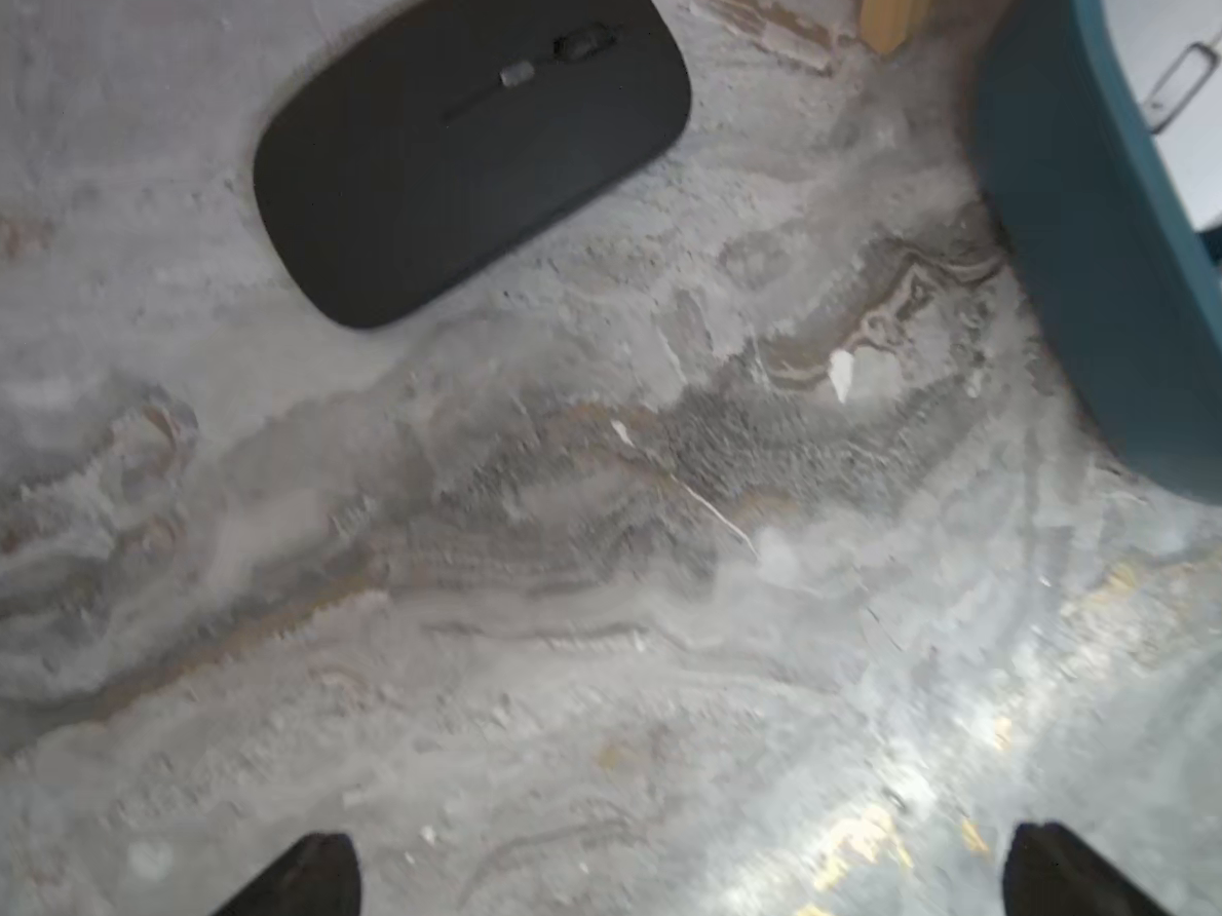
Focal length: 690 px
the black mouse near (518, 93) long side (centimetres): 10.7
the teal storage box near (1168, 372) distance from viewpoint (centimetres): 14.4
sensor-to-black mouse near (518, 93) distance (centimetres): 16.5
